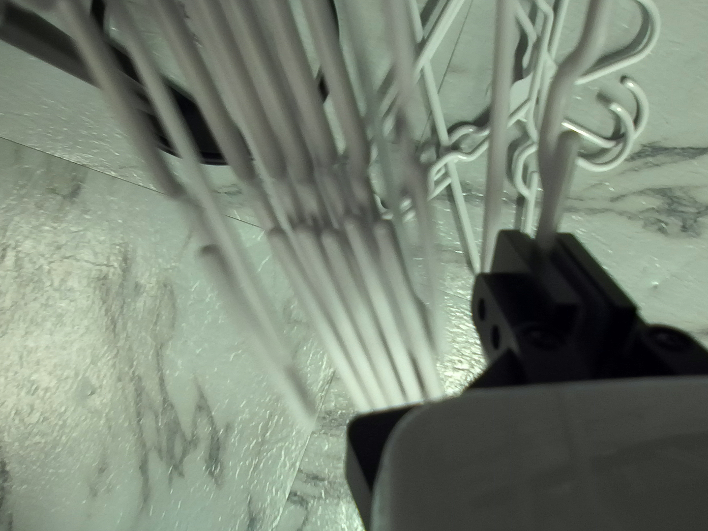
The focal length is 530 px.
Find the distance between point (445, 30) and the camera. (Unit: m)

roughly 0.369 m

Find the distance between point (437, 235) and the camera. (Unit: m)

roughly 0.392 m

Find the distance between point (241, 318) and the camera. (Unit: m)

roughly 0.381 m

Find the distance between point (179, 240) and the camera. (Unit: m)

roughly 0.370 m

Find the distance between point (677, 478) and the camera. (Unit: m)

roughly 0.072 m

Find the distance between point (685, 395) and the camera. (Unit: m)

roughly 0.085 m

